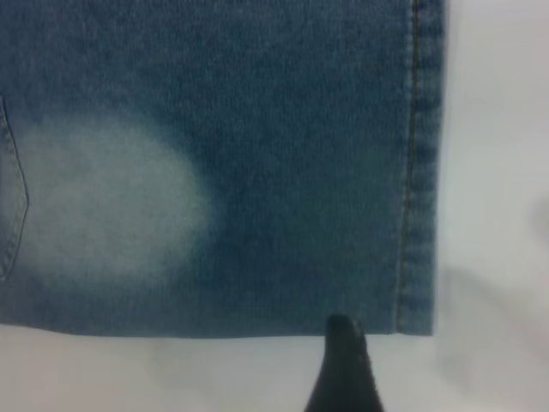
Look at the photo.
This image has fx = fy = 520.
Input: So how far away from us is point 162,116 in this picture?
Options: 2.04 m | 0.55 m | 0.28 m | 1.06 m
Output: 0.28 m
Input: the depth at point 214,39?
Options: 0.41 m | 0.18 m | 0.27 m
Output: 0.27 m
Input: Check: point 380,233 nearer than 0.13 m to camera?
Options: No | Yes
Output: No
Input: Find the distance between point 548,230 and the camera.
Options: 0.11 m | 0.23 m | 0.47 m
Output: 0.23 m
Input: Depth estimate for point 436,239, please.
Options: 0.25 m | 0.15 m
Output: 0.25 m
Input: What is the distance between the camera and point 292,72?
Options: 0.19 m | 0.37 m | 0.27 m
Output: 0.27 m
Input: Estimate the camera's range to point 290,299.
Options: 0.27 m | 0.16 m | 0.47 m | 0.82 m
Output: 0.27 m
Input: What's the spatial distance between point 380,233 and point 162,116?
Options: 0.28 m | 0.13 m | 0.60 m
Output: 0.13 m
